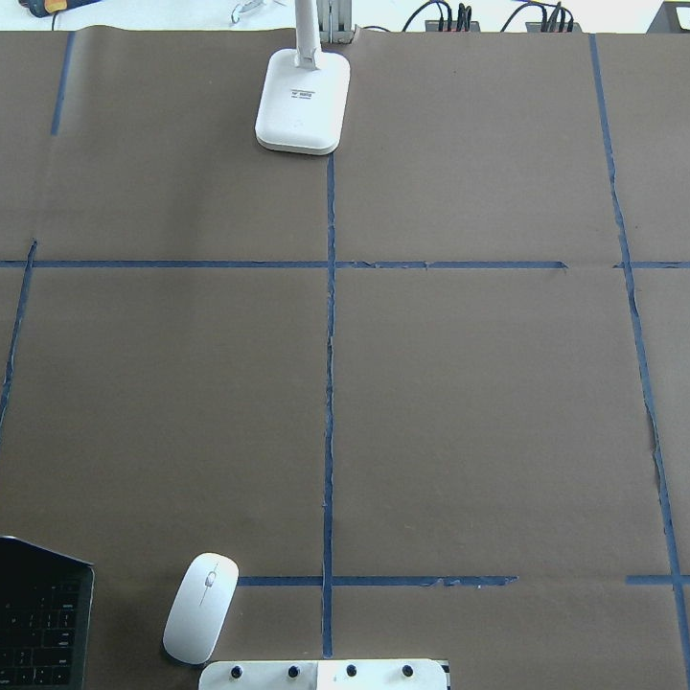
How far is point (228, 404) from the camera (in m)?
0.83
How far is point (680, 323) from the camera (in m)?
0.86
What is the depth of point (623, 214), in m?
0.93
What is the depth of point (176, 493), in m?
0.79
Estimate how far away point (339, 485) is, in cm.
79.0
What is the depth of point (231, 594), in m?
0.73
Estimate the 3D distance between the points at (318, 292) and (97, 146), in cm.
39.2
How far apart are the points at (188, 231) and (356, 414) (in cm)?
34.2
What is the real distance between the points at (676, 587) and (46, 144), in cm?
100.0
